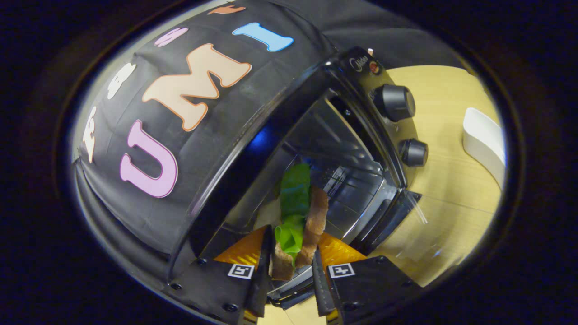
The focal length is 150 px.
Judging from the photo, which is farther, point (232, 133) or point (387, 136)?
point (232, 133)

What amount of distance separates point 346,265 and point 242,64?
0.662m

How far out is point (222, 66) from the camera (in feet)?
1.233

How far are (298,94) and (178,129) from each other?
54.0 centimetres

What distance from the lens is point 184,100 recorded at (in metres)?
0.365

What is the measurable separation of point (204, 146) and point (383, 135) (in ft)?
1.736

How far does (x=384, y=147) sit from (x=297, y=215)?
97mm

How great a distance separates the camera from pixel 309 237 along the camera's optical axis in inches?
3.72

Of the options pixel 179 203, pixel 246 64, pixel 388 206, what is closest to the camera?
pixel 388 206

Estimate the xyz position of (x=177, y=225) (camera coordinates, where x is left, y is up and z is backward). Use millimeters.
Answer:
(540, -306, -482)

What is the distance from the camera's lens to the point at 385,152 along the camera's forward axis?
111 mm

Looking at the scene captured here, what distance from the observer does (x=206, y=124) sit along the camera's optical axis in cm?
43.5

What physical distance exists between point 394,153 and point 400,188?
0.062 m

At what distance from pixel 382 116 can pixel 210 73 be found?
58.6 centimetres

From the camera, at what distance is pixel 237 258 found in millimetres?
75

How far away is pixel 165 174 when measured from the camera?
1.378ft

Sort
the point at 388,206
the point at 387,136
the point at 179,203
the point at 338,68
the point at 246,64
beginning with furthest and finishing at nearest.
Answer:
the point at 179,203 → the point at 246,64 → the point at 388,206 → the point at 387,136 → the point at 338,68

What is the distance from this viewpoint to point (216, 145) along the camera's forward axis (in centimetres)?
47.2

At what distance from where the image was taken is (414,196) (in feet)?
0.398

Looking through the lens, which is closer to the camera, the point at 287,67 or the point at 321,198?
the point at 321,198

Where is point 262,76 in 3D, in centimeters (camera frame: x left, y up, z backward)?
(11.6, 40.0, -45.3)

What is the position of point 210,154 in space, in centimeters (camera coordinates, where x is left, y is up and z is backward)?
(29.4, 5.9, -47.2)

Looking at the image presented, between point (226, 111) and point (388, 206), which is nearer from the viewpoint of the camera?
point (388, 206)
